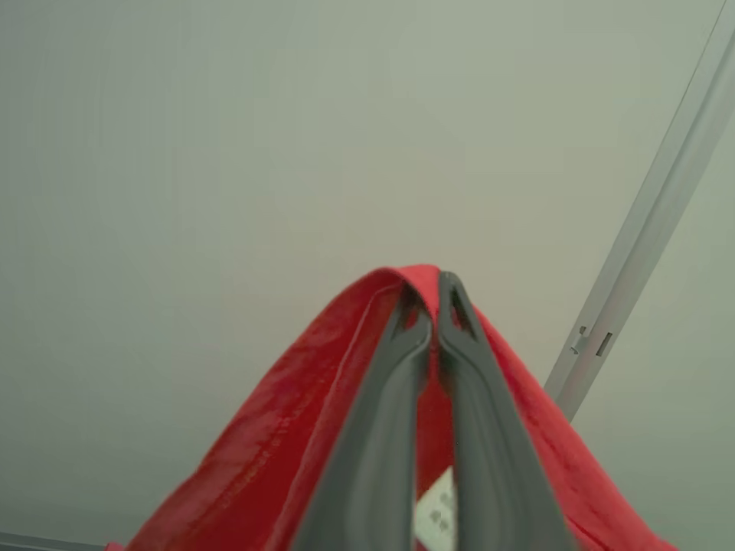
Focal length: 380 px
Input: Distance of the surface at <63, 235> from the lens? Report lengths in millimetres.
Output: Approximately 365 mm.
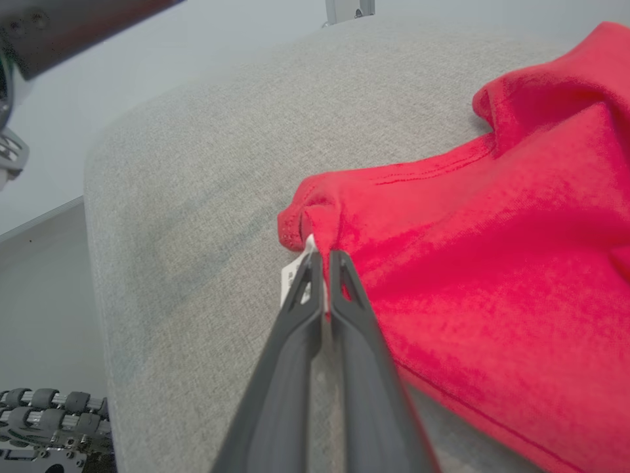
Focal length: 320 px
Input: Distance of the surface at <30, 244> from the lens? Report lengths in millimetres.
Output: Approximately 785 mm.
